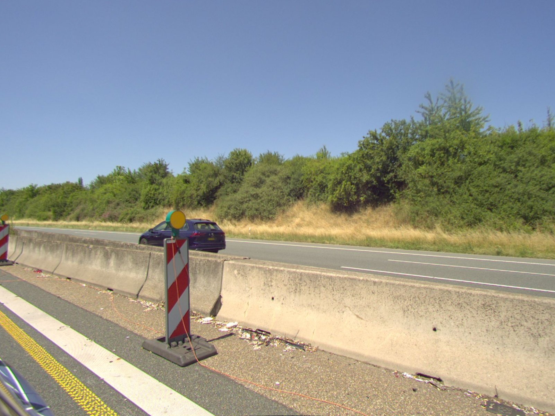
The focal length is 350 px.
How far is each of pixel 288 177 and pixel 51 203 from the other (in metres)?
64.5

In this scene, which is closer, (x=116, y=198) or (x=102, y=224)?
(x=102, y=224)

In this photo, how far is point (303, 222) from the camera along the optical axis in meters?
31.6

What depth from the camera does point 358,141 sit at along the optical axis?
31.2 m

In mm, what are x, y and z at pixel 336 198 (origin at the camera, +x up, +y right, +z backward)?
(783, 5290, -30507)

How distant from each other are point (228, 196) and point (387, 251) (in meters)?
25.9

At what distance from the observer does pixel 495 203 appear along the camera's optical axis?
68.2ft

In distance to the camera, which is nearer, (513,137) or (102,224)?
(513,137)

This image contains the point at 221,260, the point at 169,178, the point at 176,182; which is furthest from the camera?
the point at 169,178

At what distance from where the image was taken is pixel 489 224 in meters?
20.3

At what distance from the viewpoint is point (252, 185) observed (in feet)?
126

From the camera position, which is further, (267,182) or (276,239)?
(267,182)

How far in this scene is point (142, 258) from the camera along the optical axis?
6431 millimetres

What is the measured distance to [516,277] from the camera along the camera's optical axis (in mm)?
9394

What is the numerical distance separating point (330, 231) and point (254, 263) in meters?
13.8

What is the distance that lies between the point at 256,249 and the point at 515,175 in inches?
782

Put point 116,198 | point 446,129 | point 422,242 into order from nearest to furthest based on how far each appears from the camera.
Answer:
1. point 422,242
2. point 446,129
3. point 116,198

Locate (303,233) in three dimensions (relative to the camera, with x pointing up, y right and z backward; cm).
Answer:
(-192, 204, -2656)

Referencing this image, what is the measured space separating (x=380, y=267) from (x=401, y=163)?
62.8 feet

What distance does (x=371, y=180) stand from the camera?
29.0 metres

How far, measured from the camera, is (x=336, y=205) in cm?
3086

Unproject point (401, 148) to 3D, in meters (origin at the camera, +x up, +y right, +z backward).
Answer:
(5.02, 10.79, -29.70)

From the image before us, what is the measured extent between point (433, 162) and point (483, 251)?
33.2ft
